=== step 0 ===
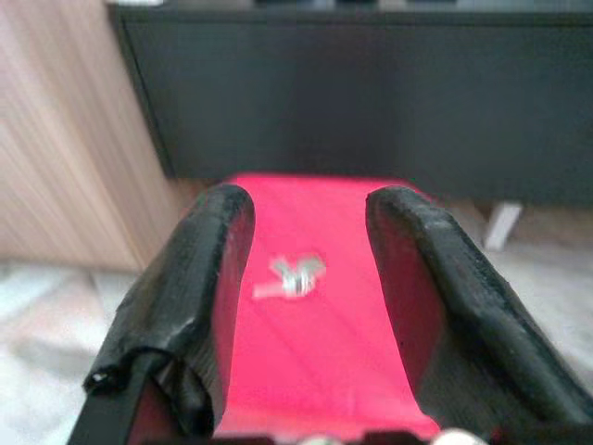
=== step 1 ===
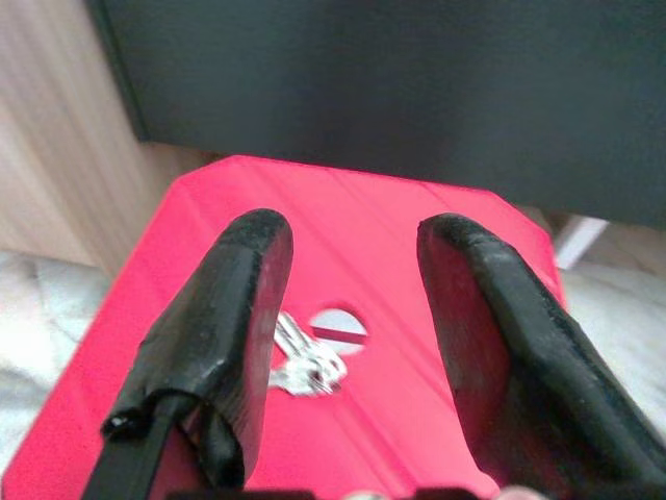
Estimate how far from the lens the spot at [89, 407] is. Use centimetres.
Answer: Close to 18.9 cm.
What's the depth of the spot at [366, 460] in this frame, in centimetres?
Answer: About 17.1 cm from the camera.
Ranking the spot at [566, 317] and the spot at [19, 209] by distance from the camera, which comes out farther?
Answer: Farther: the spot at [19, 209]
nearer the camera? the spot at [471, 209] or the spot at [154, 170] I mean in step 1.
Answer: The spot at [471, 209] is closest.
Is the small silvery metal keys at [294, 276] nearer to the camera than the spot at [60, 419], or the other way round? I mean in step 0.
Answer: I'd say the small silvery metal keys at [294, 276].
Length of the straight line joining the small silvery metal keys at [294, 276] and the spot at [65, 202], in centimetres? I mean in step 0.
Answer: Estimated: 51.1 cm.
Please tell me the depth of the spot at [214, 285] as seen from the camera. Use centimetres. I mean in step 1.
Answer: The spot at [214, 285] sits about 6.4 cm away.
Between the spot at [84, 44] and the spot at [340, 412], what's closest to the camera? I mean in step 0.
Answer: It's the spot at [340, 412].
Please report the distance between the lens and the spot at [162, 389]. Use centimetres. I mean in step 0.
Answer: 6.3 cm.
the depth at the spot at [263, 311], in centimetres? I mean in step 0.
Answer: It's about 29.9 cm away.
